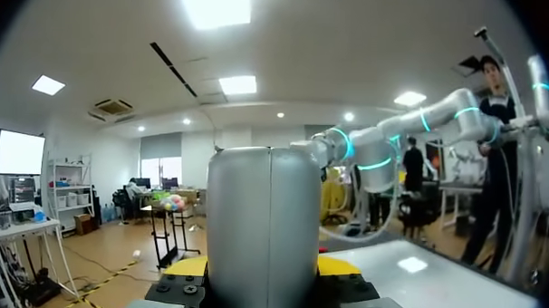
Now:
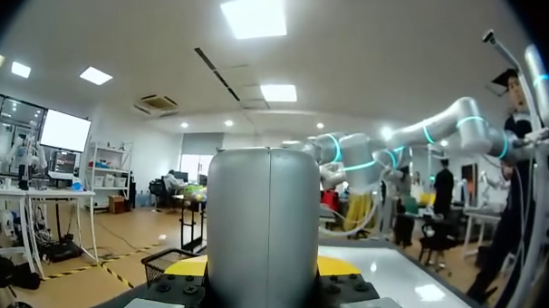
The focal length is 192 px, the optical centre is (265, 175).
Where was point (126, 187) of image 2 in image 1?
[90, 204]
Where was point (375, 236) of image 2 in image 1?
[355, 221]
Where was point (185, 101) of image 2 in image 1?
[140, 102]
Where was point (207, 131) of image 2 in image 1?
[165, 132]
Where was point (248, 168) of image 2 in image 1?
moved
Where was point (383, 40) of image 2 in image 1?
[351, 26]
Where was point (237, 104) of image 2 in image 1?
[195, 100]
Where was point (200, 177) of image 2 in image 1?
[163, 180]
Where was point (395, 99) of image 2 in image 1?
[358, 83]
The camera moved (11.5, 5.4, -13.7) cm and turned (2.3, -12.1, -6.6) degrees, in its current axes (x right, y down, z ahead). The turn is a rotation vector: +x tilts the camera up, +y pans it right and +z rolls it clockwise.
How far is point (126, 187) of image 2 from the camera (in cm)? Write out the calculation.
Match in image 1: (90, 204)
Lens distortion: too large to triangulate
Depth ≈ 380.4 cm
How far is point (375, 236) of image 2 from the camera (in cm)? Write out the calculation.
Match in image 1: (355, 221)
Lens distortion: too large to triangulate
Depth ≈ 202.8 cm
